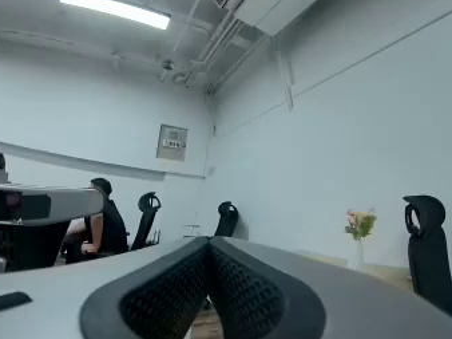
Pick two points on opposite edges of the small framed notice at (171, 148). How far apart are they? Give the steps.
True size ≈ 53.7 cm
Edges: (170, 160), (174, 127)
Apparent size = √((174 - 170)² + (160 - 127)²) = 33 px
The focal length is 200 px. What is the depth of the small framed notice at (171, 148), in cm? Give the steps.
Distance from the camera = focal length · true size / apparent size = 200 · 53.7 / 33 = 325.5 cm
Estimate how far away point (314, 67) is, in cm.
166.9
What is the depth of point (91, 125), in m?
2.69
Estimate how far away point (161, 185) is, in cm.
299.5
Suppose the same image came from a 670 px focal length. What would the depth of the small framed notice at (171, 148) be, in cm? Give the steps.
Distance from the camera = focal length · true size / apparent size = 670 · 53.7 / 33 = 1090.3 cm
